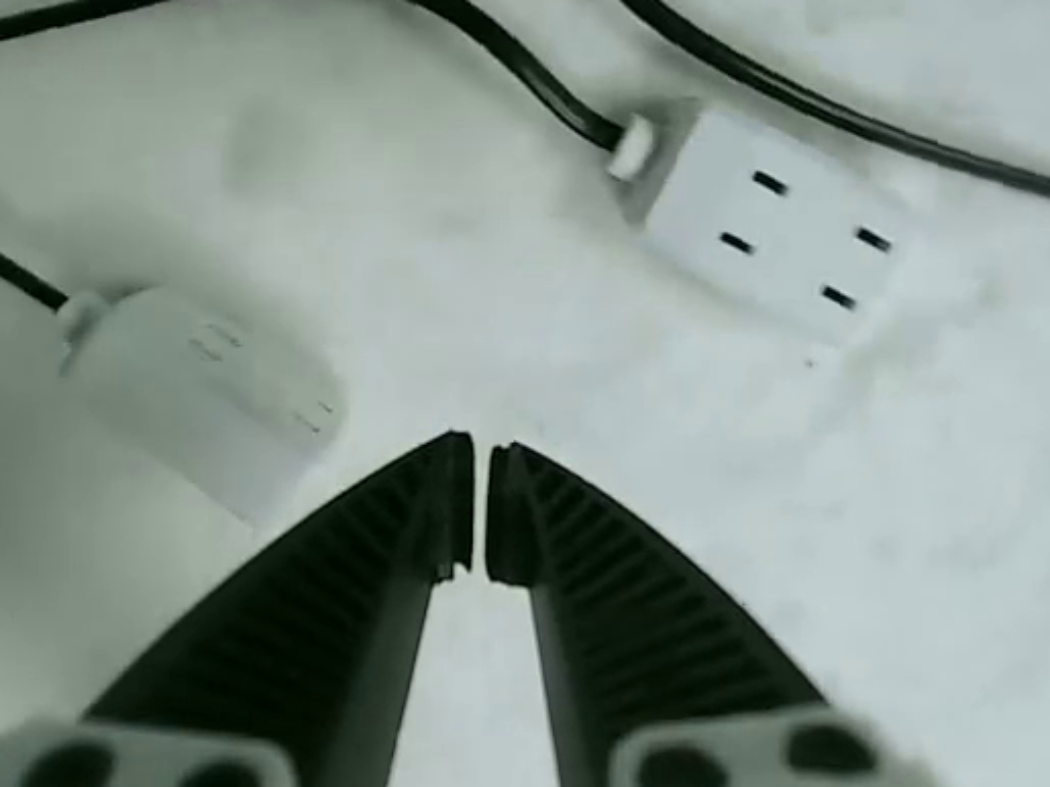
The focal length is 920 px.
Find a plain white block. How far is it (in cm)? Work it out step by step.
Location: (196, 378)
Edge pixels: (99, 312), (312, 462)
Span in pixels = sqrt((312 - 99)^2 + (462 - 312)^2) = 261 px
True span: about 4.8 cm
Depth = focal length * true span / span in pixels = 920 * 4.8 / 261 = 16.9 cm
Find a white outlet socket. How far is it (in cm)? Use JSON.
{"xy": [767, 223], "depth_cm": 16.9}
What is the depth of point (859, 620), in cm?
21.8
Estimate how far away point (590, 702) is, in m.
0.086
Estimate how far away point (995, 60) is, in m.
0.181
